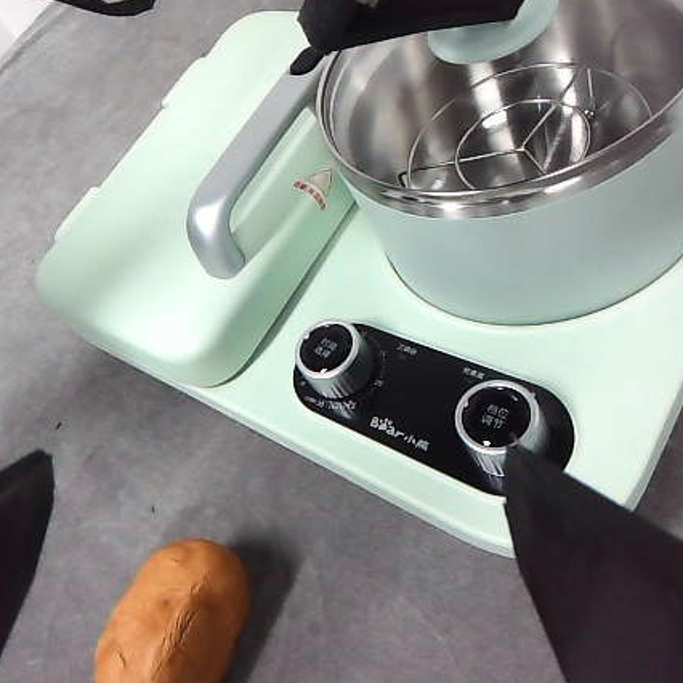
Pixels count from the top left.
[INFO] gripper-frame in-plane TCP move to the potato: 1.8 in left, then 7.1 in down
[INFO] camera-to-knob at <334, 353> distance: 13.2 in
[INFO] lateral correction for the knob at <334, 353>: right
